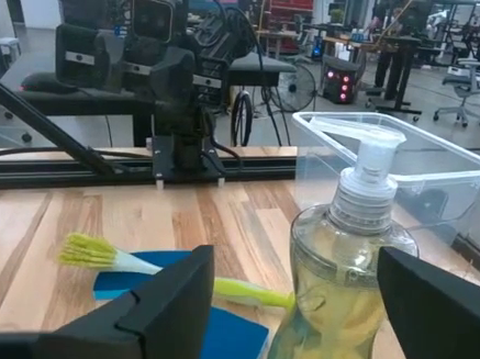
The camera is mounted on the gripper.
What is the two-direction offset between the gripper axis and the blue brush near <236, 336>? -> Left: 3.5 cm and down: 18.4 cm.
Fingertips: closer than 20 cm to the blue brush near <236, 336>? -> No.
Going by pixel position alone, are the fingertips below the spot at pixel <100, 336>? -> No.
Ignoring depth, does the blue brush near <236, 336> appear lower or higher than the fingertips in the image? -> Lower.
